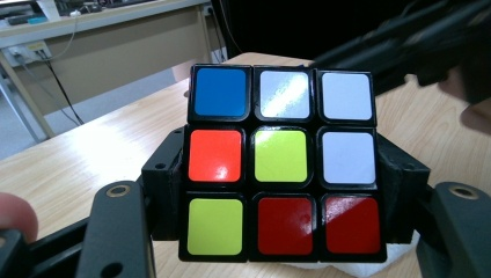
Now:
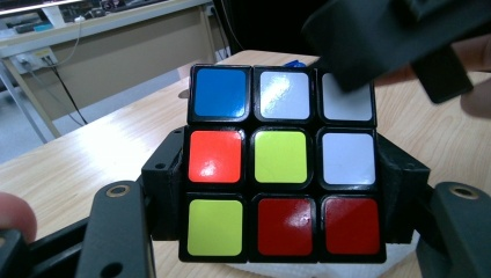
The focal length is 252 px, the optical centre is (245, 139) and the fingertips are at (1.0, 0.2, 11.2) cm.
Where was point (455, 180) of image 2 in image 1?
[454, 180]
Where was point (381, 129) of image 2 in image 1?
[383, 132]
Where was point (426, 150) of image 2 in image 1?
[426, 152]
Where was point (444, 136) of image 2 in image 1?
[441, 140]
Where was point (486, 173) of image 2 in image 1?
[480, 174]
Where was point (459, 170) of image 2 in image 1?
[456, 171]
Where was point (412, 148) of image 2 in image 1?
[413, 151]
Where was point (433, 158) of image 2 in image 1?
[432, 160]
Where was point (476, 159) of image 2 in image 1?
[470, 161]
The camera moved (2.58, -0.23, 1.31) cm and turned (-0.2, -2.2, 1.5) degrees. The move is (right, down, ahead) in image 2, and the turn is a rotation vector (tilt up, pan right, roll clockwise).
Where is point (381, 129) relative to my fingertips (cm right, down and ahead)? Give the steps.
Same point in image 1: (383, 132)
Lens distortion: small
Corrected for the turn = (383, 132) rotated by (0.2, 2.2, -1.5) degrees = (396, 127)
Shift in x = 396 − 381 = 15 px
Pixels from centre = 396 − 245 = 151 px
Depth = (focal length × move right − pixels from centre × move ahead) / shift = (252 × 2.58 − 151 × 1.31) / 15 = (650.16 − 197.81) / 15 = 452.35 / 15 = 30.2 cm
Right of the camera ≈ 16.5 cm
Down from the camera ≈ -1.2 cm
From the fingertips = (right, down, depth) − fingertips = (16.5, -1.2, 30.2) − (1.0, 0.2, 11.2) = (15.5, -1.4, 19.0) cm
Between the fingers? no
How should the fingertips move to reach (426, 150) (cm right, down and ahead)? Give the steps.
Same point in image 1: (426, 152)
Lens distortion: small
Corrected for the turn = (426, 152) rotated by (0.2, 2.2, -1.5) degrees = (441, 146)
Shift in x = 441 − 426 = 15 px
Pixels from centre = 441 − 245 = 196 px
Depth = (focal length × move right − pixels from centre × move ahead) / shift = (252 × 2.58 − 196 × 1.31) / 15 = (650.16 − 256.76) / 15 = 393.4 / 15 = 26.2 cm
Right of the camera ≈ 19.1 cm
Down from the camera ≈ 1.1 cm
From the fingertips = (right, down, depth) − fingertips = (19.1, 1.1, 26.2) − (1.0, 0.2, 11.2) = (18.1, 0.9, 15.0) cm
Between the fingers? no
